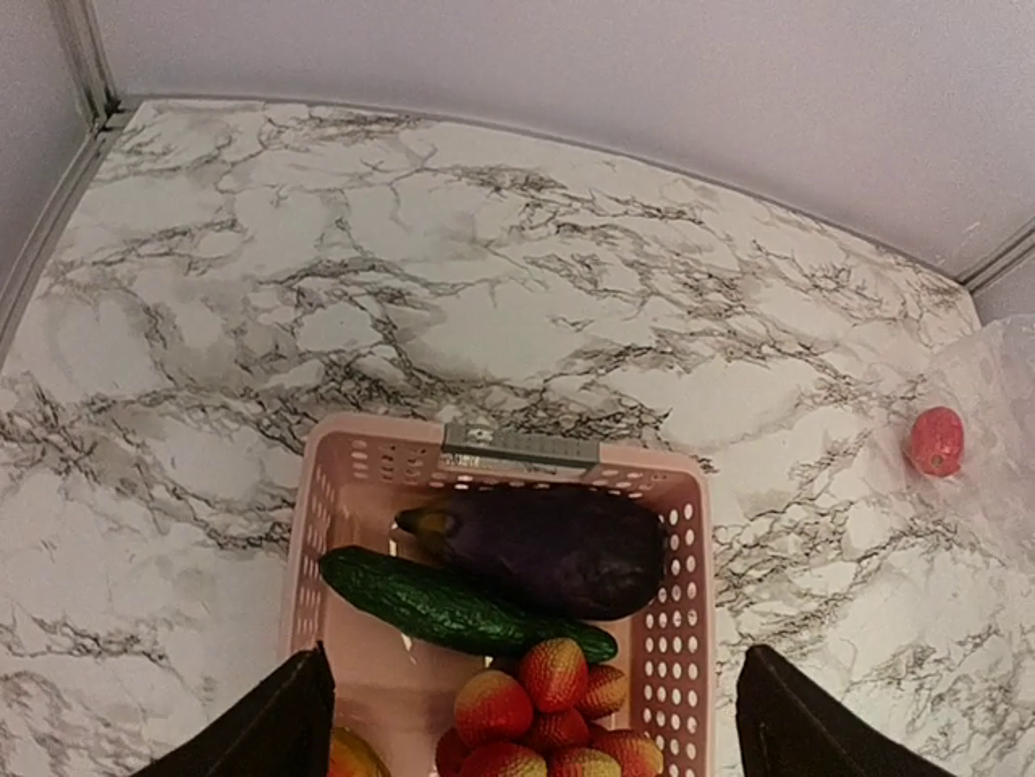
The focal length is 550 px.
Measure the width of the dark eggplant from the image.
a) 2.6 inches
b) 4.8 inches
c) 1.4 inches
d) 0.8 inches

a)

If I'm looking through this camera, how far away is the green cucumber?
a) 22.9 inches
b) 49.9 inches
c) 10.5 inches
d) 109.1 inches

c)

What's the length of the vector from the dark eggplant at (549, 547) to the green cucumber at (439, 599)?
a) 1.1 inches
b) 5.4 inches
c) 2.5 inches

c)

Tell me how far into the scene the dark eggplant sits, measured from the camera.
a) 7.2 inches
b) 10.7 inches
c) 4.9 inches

b)

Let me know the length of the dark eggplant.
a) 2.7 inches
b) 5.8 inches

b)

